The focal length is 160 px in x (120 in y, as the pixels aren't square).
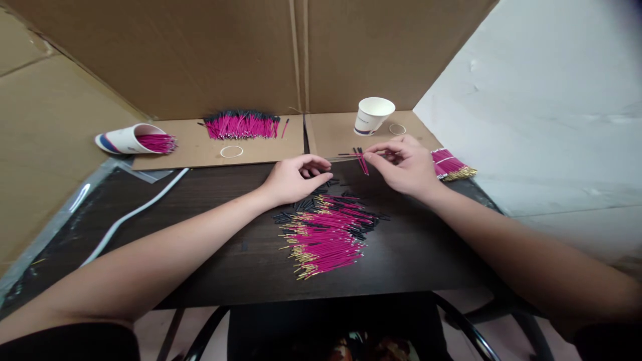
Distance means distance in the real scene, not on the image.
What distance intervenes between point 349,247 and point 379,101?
1.225 feet

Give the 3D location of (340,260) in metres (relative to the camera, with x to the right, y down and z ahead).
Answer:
(0.040, 0.160, 0.245)

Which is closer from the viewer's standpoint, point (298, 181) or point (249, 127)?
point (298, 181)

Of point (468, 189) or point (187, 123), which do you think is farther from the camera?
point (187, 123)

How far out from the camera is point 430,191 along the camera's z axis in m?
0.234

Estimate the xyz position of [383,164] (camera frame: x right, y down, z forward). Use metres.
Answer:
(0.109, -0.036, 0.255)

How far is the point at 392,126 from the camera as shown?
418 millimetres

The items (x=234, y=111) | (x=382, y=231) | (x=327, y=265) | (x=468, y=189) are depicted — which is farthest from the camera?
(x=234, y=111)

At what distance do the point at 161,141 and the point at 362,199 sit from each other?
453mm

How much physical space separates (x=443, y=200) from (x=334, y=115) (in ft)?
1.193

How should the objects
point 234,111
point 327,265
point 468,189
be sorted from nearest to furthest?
point 327,265 → point 468,189 → point 234,111

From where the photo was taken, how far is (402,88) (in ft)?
1.276

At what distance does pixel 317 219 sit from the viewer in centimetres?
28.0

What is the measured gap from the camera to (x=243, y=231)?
0.273 m

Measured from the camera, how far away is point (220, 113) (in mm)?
389

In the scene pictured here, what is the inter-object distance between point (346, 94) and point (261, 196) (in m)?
0.380

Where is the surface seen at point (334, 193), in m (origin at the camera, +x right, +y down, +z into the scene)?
(0.038, 0.032, 0.315)

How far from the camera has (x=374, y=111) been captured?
0.324 meters

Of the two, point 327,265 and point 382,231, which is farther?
point 382,231

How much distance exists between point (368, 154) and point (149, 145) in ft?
1.465

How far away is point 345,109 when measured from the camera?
1.412 feet

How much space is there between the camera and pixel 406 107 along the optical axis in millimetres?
440

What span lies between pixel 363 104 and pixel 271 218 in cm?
34.8
